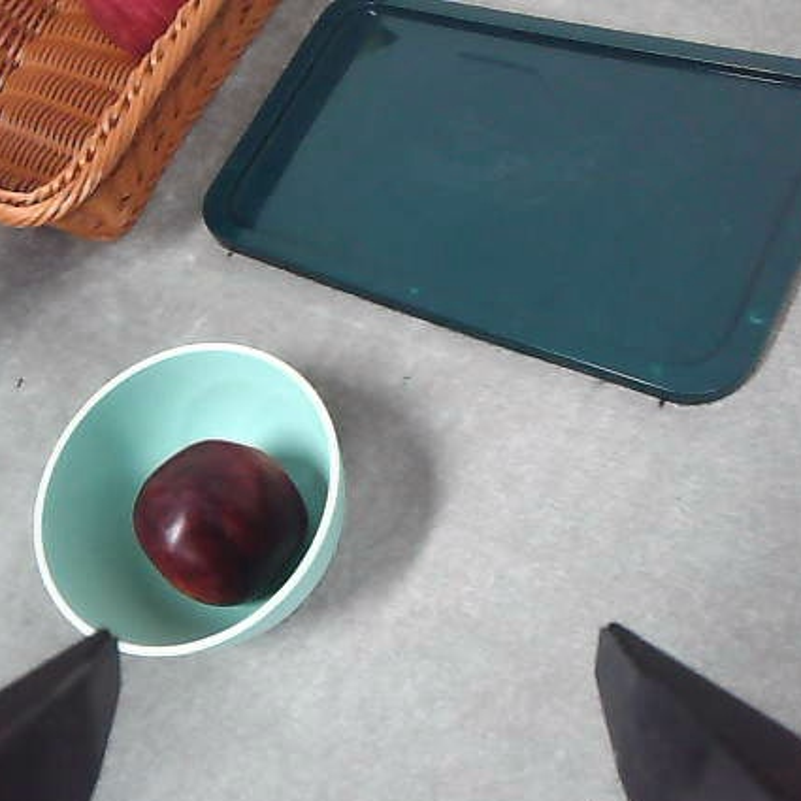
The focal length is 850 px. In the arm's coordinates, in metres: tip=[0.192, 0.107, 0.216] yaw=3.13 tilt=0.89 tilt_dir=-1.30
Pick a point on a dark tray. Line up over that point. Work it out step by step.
Dark tray: at (541, 179)
Where the gripper would land: (540, 786)
Gap right in the image ≈ 0.024 m
Gap up in the image ≈ 0.249 m
Image right, in the arm's axes = (cos(yaw), sin(yaw)) = (cos(3.13), sin(3.13)) = (-1.000, 0.012)
Image up, in the arm's axes = (-sin(yaw), cos(yaw)) = (-0.012, -1.000)
Move = gap right · image right + gap up · image up = 0.024 · (-1.000, 0.012) + 0.249 · (-0.012, -1.000) = (-0.027, -0.249) m
New position = tip + move = (0.192, 0.107) + (-0.027, -0.249) = (0.165, -0.142) m
Distance to move = √((-0.027)² + (-0.249)²) = 0.250 m
Lined up before the move (within 0.02 m)? 0.250 ≥ 0.02, so no
